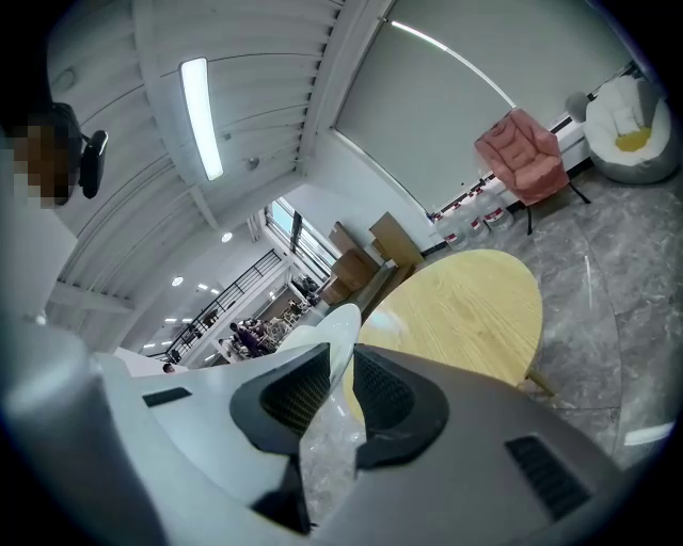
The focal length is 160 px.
Does the table at pixel (458, 310) or the spot at (351, 298) sit farther from the camera? Tell me briefly. The spot at (351, 298) is farther.
I'd like to know how much farther the spot at (307, 215) is than the spot at (438, 162) from where the camera is. Tell me briefly. Just about 224cm.
Estimate how far from the lens the spot at (380, 259) is. Tell me briefly. Maybe 307cm.
Give the depth of the spot at (203, 270) relative to the camera. Tell me briefly. It's roughly 462cm from the lens.
Need depth of the spot at (366, 263) from the camera. Tell me briefly. Somewhere near 308cm.
Taking depth into account, what's the distance between the table at pixel (458, 310) and the spot at (438, 162)? Tell me briefly. Close to 200cm.
Between the spot at (203, 270) and the spot at (366, 263), how far is it? Tell me briefly. Close to 555cm.
From the camera, how far is the spot at (416, 141)? Tell me briefly. Close to 153cm.
